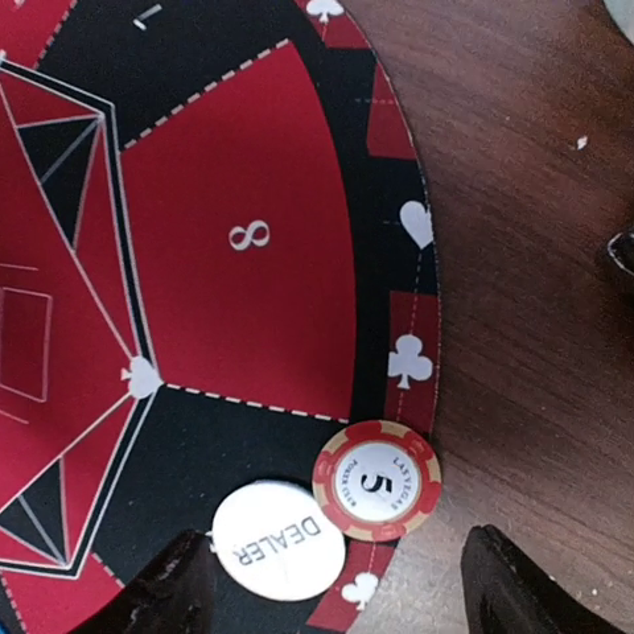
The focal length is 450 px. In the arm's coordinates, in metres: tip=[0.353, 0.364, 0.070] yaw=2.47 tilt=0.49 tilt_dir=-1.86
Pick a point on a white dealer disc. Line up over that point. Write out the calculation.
White dealer disc: pixel (276, 544)
Spot straight below the gripper: (363, 494)
Offset right in the picture ≈ -0.030 m
Offset up in the picture ≈ -0.023 m
Picture right, in the arm's axes = (cos(yaw), sin(yaw)) = (cos(2.47), sin(2.47)) = (-0.783, 0.622)
Picture up, in the arm's axes = (-sin(yaw), cos(yaw)) = (-0.622, -0.783)
Move = offset right × picture right + offset up × picture up = -0.030 × (-0.783, 0.622) + (-0.023) × (-0.622, -0.783) = (0.038, -0.001) m
New position = tip + move = (0.353, 0.364) + (0.038, -0.001) = (0.391, 0.363) m
Length of the move = √(0.038² + (-0.001)²) = 0.038 m
Lined up already (within 0.02 m)? 0.038 ≥ 0.02, so no
